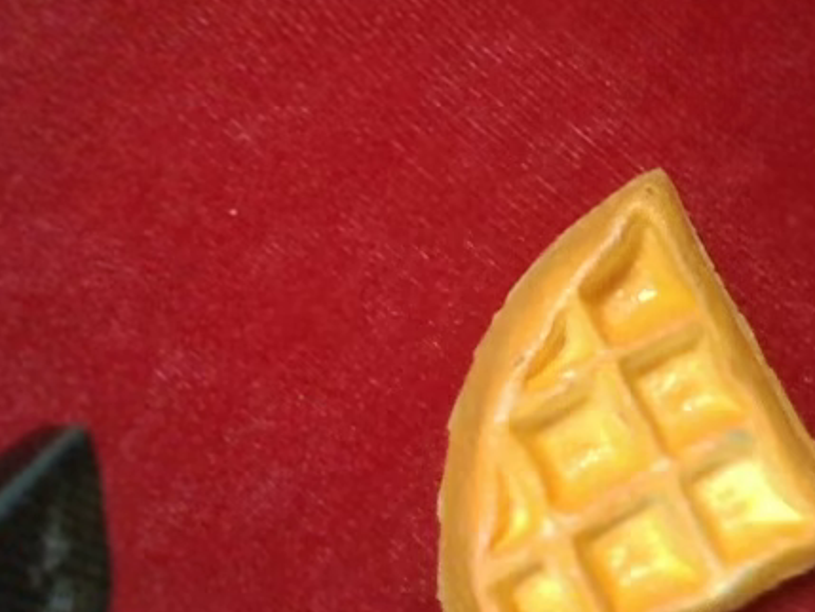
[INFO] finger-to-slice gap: 0.10 m
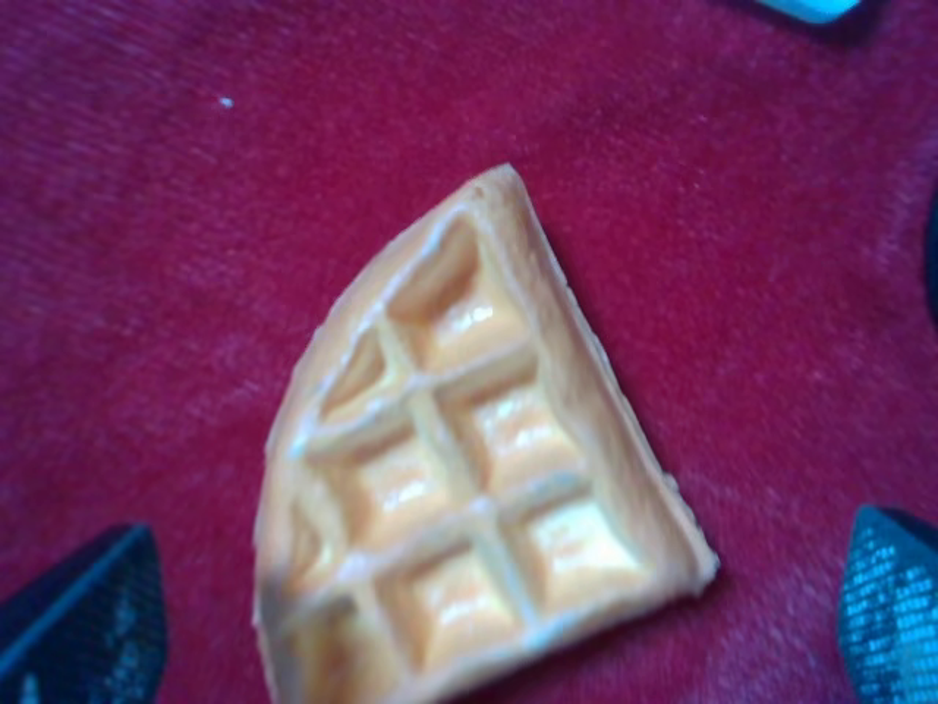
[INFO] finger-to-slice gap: 0.03 m
